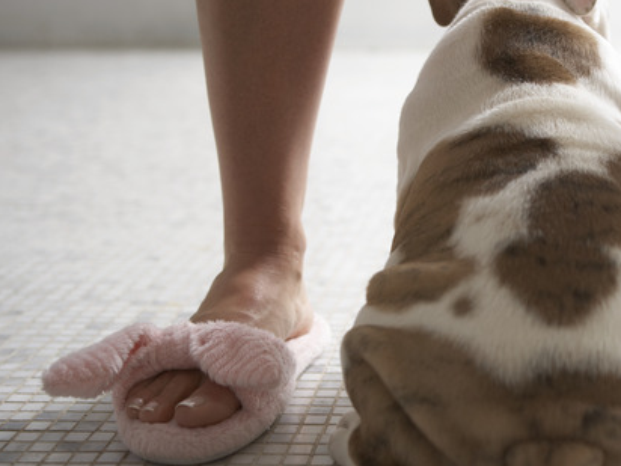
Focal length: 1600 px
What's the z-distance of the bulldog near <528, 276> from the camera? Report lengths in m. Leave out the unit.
0.938
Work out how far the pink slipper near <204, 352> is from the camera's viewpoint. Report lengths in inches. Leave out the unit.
42.3
